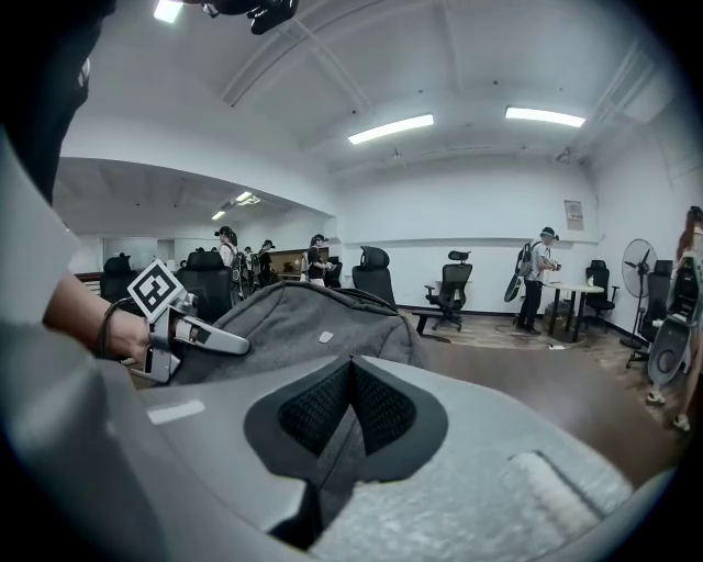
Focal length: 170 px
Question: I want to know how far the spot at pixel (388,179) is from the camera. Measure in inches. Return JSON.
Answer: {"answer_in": 124.1}

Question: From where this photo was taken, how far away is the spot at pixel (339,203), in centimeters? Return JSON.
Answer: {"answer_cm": 376.5}

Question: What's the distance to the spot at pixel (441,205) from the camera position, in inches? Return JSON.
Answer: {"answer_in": 108.3}

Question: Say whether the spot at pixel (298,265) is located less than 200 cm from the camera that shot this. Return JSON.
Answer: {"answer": false}

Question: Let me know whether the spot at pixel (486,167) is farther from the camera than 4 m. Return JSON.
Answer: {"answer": false}

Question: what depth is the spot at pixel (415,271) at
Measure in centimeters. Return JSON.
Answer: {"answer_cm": 318.6}

